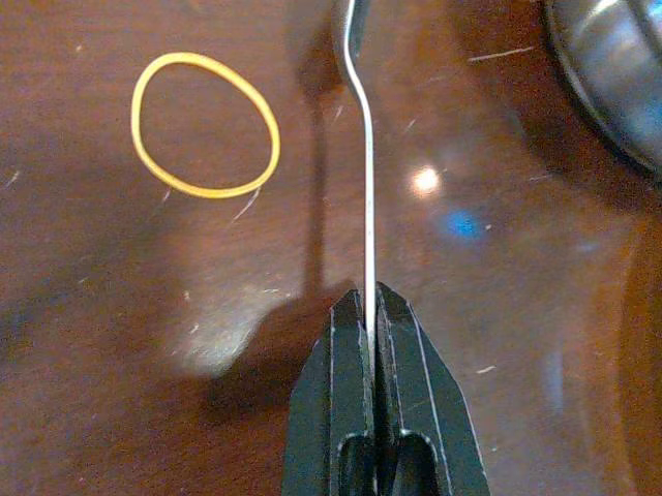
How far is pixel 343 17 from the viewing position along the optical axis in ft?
0.404

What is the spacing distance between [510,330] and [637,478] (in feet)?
0.191

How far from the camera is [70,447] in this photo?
91 millimetres

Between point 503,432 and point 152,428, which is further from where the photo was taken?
point 503,432

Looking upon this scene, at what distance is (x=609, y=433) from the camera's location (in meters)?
0.126

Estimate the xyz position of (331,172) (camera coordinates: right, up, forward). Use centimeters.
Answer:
(-0.1, 2.0, 11.9)

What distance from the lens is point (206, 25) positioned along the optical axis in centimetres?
11.1

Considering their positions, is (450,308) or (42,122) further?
(450,308)

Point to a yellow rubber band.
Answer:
(206, 124)

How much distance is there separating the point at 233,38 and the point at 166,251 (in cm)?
5.9

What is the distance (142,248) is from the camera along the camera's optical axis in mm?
99

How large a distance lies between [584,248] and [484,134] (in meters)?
0.049

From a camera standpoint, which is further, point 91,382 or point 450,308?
point 450,308

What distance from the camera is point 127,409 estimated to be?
97 millimetres

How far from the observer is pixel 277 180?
11.6 centimetres

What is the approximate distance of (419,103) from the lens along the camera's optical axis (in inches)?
5.19

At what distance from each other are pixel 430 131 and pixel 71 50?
0.319 ft

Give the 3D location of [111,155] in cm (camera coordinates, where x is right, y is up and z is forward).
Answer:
(-5.8, 2.3, 11.1)
